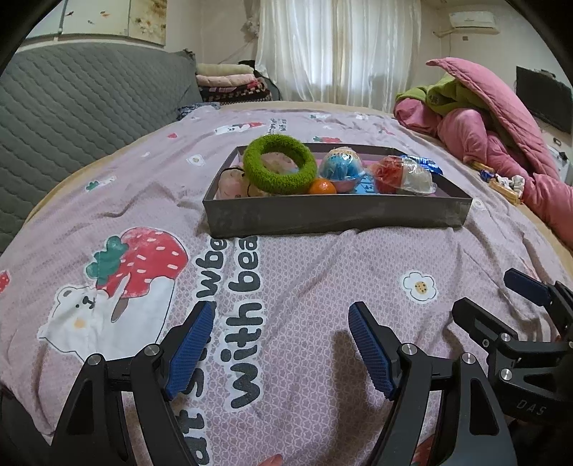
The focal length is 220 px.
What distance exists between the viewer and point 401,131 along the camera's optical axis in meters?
0.643

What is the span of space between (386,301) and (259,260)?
0.335 feet

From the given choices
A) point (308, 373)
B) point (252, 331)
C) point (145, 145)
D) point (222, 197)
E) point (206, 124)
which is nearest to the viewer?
point (308, 373)

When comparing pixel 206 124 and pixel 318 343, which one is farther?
pixel 206 124

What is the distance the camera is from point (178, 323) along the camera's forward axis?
0.125 m

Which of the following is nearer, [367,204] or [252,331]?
[252,331]

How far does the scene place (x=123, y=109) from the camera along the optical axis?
0.610 meters

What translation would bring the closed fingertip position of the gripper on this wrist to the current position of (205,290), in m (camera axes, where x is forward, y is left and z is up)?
(0.018, 0.055, 0.003)

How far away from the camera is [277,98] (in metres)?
2.208

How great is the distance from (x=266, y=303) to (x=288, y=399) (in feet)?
0.220

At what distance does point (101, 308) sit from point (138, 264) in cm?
5.2

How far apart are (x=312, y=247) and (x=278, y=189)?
0.056 metres

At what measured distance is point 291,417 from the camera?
87 millimetres

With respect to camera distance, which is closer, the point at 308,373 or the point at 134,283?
the point at 308,373

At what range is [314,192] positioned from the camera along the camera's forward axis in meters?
0.198

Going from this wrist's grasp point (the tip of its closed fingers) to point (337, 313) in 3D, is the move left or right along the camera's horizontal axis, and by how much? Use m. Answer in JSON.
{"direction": "right", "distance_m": 0.036}

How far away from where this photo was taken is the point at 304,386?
3.94 inches

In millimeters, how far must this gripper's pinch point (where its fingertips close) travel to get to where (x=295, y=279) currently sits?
33

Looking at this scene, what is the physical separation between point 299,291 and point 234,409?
0.089 metres

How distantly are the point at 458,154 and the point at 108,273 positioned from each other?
0.904 m

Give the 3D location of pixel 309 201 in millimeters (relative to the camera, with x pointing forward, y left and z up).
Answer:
(183, -22, 38)

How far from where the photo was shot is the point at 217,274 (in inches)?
6.34

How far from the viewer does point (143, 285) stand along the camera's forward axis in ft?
0.477

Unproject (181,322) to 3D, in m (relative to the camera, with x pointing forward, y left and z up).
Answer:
(0.125, 0.065, -0.049)

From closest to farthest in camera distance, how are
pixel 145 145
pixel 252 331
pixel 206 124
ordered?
pixel 252 331 → pixel 145 145 → pixel 206 124

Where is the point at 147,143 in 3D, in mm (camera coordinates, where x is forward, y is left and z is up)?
(545, 428, 323)

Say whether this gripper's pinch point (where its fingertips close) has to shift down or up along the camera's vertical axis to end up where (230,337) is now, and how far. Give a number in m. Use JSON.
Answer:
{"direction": "down", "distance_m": 0.021}
